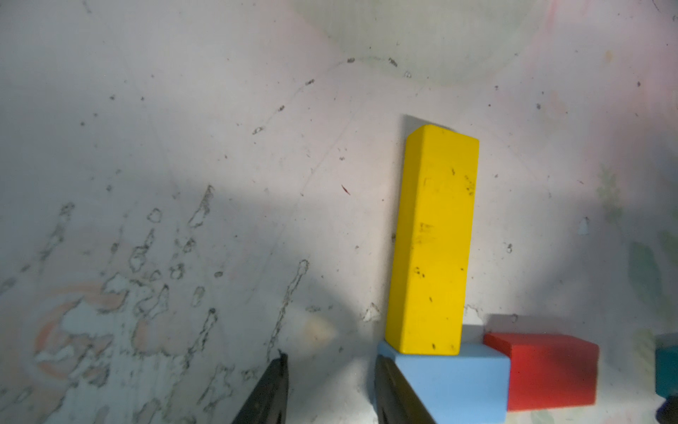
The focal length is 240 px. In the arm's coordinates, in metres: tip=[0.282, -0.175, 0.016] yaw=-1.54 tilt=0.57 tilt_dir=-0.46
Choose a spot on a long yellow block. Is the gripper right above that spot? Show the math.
Long yellow block: pixel (427, 296)
Spot straight below the gripper: (329, 349)
Gap right in the image ≈ 0.037 m
Gap up in the image ≈ 0.022 m
Image right, in the arm's axes = (cos(yaw), sin(yaw)) = (cos(-1.54), sin(-1.54)) = (0.031, -1.000)
Image up, in the arm's axes = (-sin(yaw), cos(yaw)) = (1.000, 0.031)
Move = gap right × image right + gap up × image up = 0.037 × (0.031, -1.000) + 0.022 × (1.000, 0.031) = (0.023, -0.036) m
New position = tip + move = (0.282, -0.175) + (0.023, -0.036) = (0.305, -0.211) m
Length of the move = √(0.023² + (-0.036)²) = 0.043 m
Lined up (within 0.02 m)? 0.043 ≥ 0.02, so no
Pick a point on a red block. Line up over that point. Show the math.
Red block: pixel (554, 361)
Spot straight below the gripper: (329, 349)
Gap right in the image ≈ 0.109 m
Gap up in the image ≈ -0.013 m
Image right, in the arm's axes = (cos(yaw), sin(yaw)) = (cos(-1.54), sin(-1.54)) = (0.031, -1.000)
Image up, in the arm's axes = (-sin(yaw), cos(yaw)) = (1.000, 0.031)
Move = gap right × image right + gap up × image up = 0.109 × (0.031, -1.000) + (-0.013) × (1.000, 0.031) = (-0.010, -0.109) m
New position = tip + move = (0.282, -0.175) + (-0.010, -0.109) = (0.272, -0.284) m
Length of the move = √((-0.010)² + (-0.109)²) = 0.109 m
Lined up to begin with (within 0.02 m)? 0.109 ≥ 0.02, so no
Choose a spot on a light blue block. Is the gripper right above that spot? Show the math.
Light blue block: pixel (460, 386)
Spot straight below the gripper: (329, 349)
Gap right in the image ≈ 0.053 m
Gap up in the image ≈ -0.015 m
Image right, in the arm's axes = (cos(yaw), sin(yaw)) = (cos(-1.54), sin(-1.54)) = (0.031, -1.000)
Image up, in the arm's axes = (-sin(yaw), cos(yaw)) = (1.000, 0.031)
Move = gap right × image right + gap up × image up = 0.053 × (0.031, -1.000) + (-0.015) × (1.000, 0.031) = (-0.013, -0.053) m
New position = tip + move = (0.282, -0.175) + (-0.013, -0.053) = (0.269, -0.228) m
Length of the move = √((-0.013)² + (-0.053)²) = 0.055 m
Lined up (within 0.02 m)? 0.055 ≥ 0.02, so no
